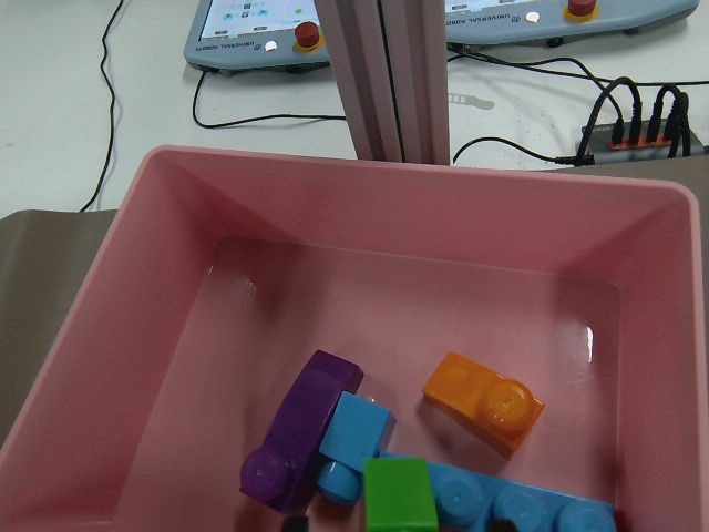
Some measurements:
**Guess how far the spot at pixel (682, 292) is from the lens.**
24.3 centimetres

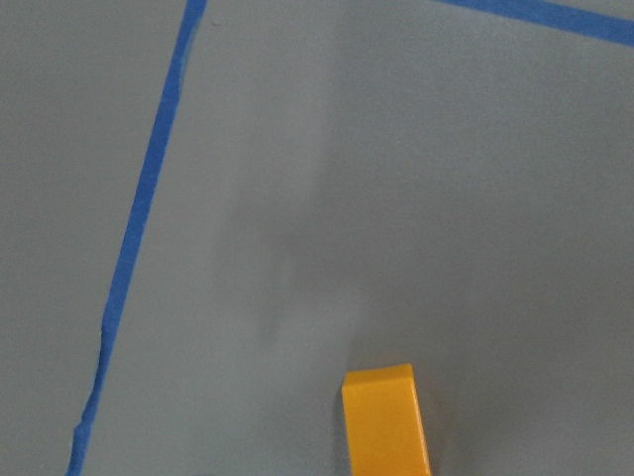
**Guess how far the spot at pixel (76, 416) is from the lens.**
24.1 centimetres

